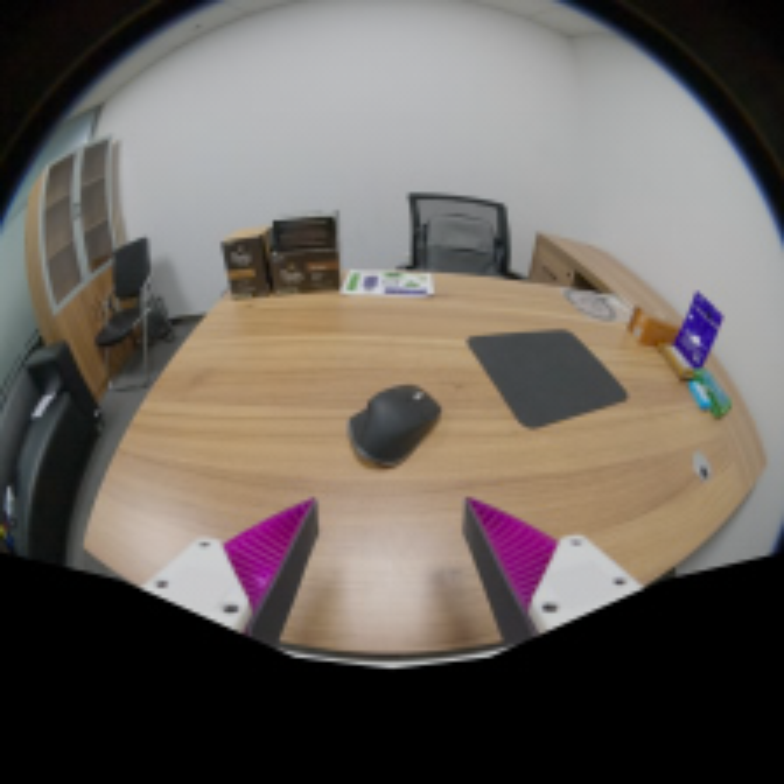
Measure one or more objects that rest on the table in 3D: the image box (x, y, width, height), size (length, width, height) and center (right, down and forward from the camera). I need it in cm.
- black computer mouse: [346, 385, 95, 81], [10.4, 7.0, 4.5], [0.7, 3.8, 33.8] cm

